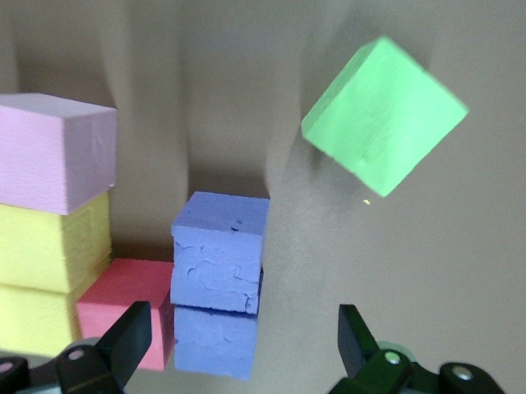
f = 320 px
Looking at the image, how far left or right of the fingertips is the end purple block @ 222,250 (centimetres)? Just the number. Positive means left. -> +1.4
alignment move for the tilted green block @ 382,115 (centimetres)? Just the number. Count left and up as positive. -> -7.0, +10.6
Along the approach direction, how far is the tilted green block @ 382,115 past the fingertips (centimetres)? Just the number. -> 0.7
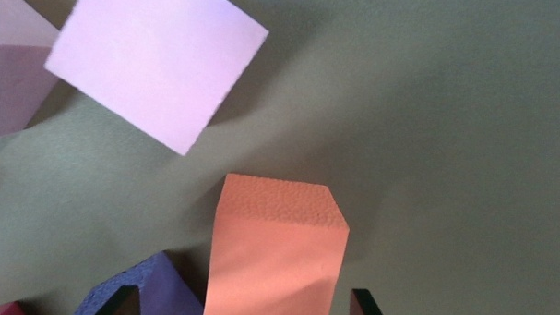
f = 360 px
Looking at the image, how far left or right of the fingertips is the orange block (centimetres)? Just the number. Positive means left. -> -1.3
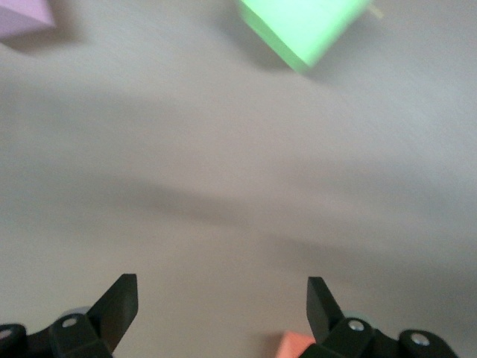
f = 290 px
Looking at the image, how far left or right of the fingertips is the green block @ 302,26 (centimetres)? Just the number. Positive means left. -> -5.0
